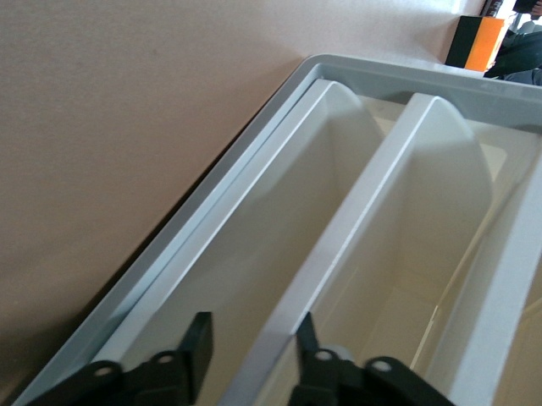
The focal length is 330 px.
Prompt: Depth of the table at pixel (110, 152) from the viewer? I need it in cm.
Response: 13.5

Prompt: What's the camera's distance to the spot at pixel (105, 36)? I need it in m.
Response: 0.116

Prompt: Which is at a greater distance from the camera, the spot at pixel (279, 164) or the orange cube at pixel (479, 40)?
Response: orange cube at pixel (479, 40)

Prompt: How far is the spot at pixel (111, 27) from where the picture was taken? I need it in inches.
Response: 4.6

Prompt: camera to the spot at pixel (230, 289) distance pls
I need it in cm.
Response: 20.3

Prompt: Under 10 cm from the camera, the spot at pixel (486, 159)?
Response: no

